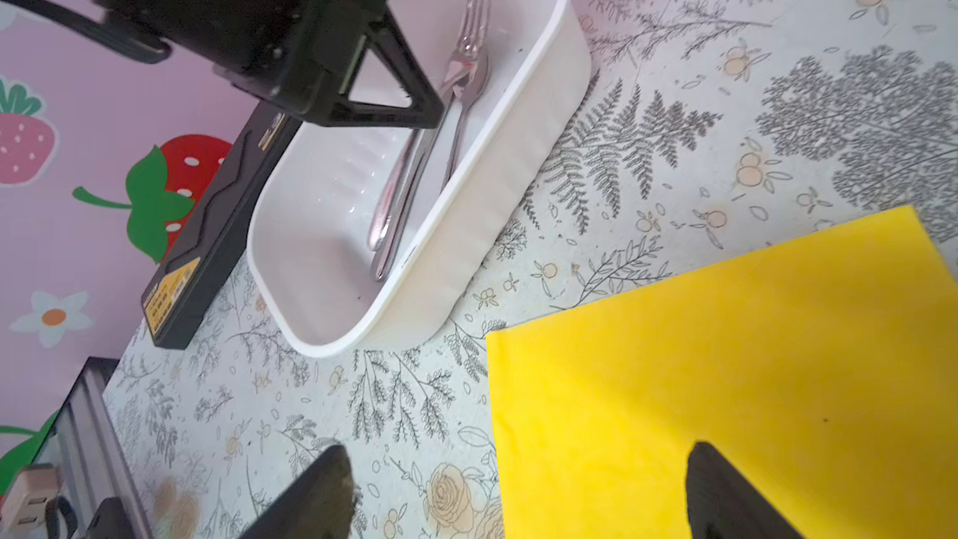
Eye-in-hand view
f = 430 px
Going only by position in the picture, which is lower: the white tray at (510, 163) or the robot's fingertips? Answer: In the picture, the robot's fingertips appear lower than the white tray at (510, 163).
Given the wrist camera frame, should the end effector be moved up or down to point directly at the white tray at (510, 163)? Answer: To point straight at the white tray at (510, 163), the robot's hand shifts in its camera picture up.
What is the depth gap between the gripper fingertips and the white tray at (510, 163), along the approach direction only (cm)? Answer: The approach depth from the fingertips to the white tray at (510, 163) is about 16.0 centimeters.
